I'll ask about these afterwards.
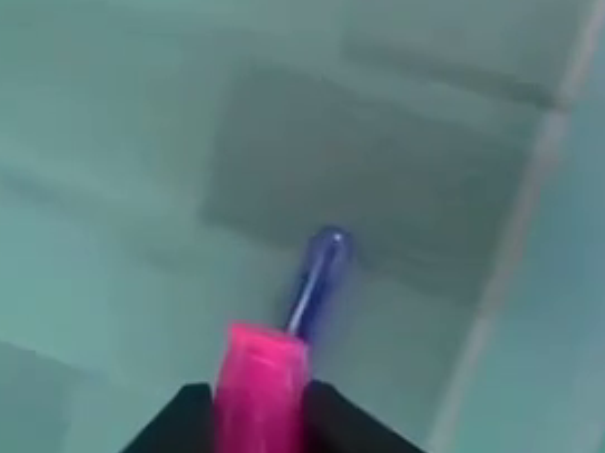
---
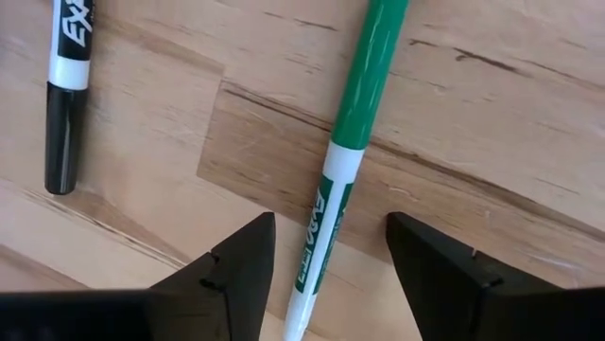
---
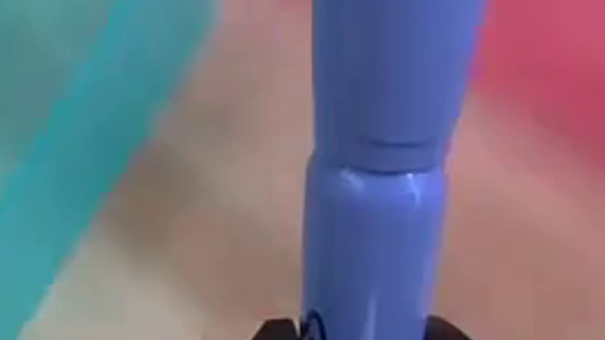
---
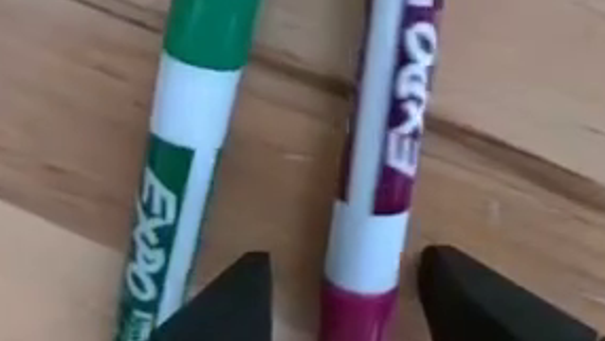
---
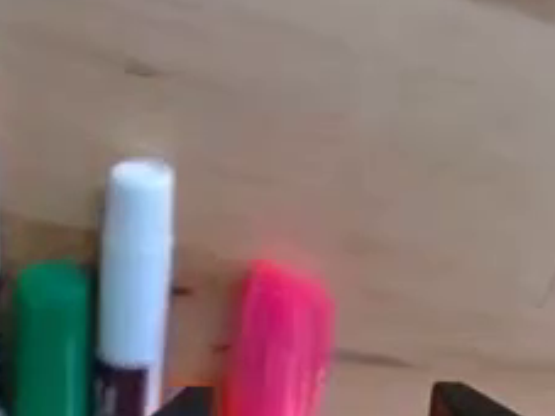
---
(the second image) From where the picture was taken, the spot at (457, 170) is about 9.2 centimetres away.
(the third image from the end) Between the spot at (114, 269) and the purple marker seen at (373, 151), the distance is 16.3 centimetres.
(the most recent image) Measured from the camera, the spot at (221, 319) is 12.4 centimetres away.
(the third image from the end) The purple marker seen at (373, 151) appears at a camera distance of 8.2 centimetres.
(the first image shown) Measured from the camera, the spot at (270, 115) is 16.5 centimetres away.
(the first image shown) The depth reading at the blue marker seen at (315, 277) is 16.5 centimetres.
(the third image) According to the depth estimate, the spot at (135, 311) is 22.7 centimetres from the camera.
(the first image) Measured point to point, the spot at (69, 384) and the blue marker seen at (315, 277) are 6.8 centimetres apart.
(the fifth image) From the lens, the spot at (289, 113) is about 11.2 centimetres away.
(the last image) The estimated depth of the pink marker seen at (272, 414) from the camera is 12.5 centimetres.
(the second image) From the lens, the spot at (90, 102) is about 10.2 centimetres away.
